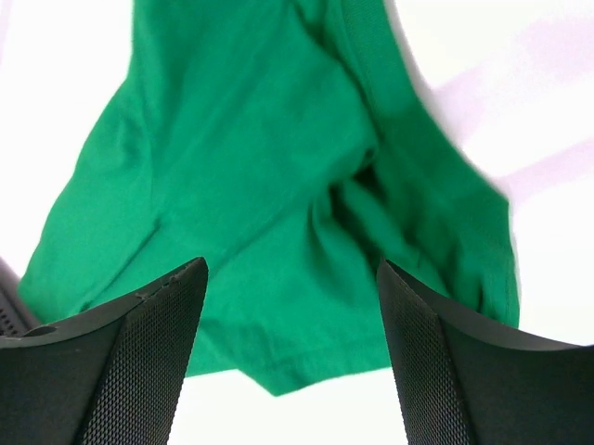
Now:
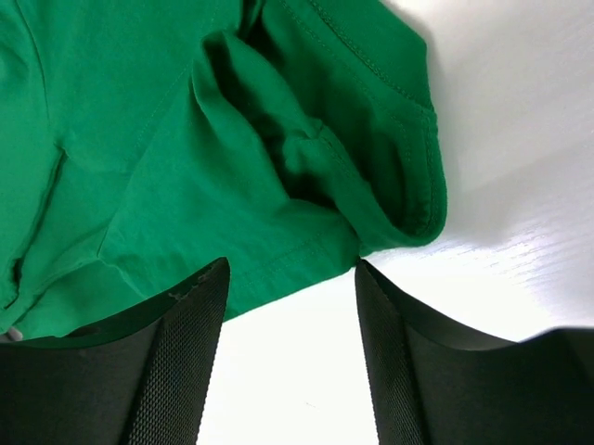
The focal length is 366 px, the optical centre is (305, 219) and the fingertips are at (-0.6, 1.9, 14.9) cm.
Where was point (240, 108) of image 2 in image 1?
[351, 233]
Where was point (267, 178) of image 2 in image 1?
[366, 287]
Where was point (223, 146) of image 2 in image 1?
[331, 262]
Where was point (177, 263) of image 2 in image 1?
[259, 333]
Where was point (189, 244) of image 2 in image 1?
[274, 318]
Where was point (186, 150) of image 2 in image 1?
[297, 260]
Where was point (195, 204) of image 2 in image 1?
[292, 294]
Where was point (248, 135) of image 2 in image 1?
[354, 255]
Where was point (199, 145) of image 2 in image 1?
[311, 258]
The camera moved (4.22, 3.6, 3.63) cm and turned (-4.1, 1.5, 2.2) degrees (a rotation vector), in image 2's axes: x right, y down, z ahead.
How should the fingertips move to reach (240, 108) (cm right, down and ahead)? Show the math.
Same point in image 1: (351, 233)
Lens distortion: small
With the camera's turn undone = (351, 233) rotated by (4.1, -1.5, -2.2) degrees = (341, 205)
Disparity in x = 341 − 240 = 101 px
Pixels from centre = 341 − 305 = 36 px
Depth = (focal length × move right − pixels from centre × move ahead) ÷ disparity = (366 × 4.22 − 36 × 3.63) ÷ 101 = (1544.52 − 130.68) ÷ 101 = 1413.84 ÷ 101 = 14.0 cm
Right of the camera = (x − centre x) × depth ÷ focal length = (240 − 305) × 14.0 ÷ 366 = -2.5 cm
Down from the camera = (y − centre y) × depth ÷ focal length = (108 − 219) × 14.0 ÷ 366 = -4.2 cm
From the fingertips = (right, down, depth) − fingertips = (-2.5, -4.2, 14.0) − (-0.6, 1.9, 14.9) = (-1.9, -6.1, -0.9) cm
Between the fingers? no
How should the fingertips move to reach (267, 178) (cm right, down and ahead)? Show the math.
Same point in image 1: (366, 287)
Lens distortion: small
With the camera's turn undone = (366, 287) rotated by (4.1, -1.5, -2.2) degrees = (358, 258)
Disparity in x = 358 − 267 = 91 px
Pixels from centre = 358 − 305 = 53 px
Depth = (focal length × move right − pixels from centre × move ahead) ÷ disparity = (366 × 4.22 − 53 × 3.63) ÷ 91 = (1544.52 − 192.39) ÷ 91 = 1352.13 ÷ 91 = 14.9 cm
Right of the camera = (x − centre x) × depth ÷ focal length = (267 − 305) × 14.9 ÷ 366 = -1.5 cm
Down from the camera = (y − centre y) × depth ÷ focal length = (178 − 219) × 14.9 ÷ 366 = -1.7 cm
From the fingertips = (right, down, depth) − fingertips = (-1.5, -1.7, 14.9) − (-0.6, 1.9, 14.9) = (-0.9, -3.6, 0.0) cm
Between the fingers? no
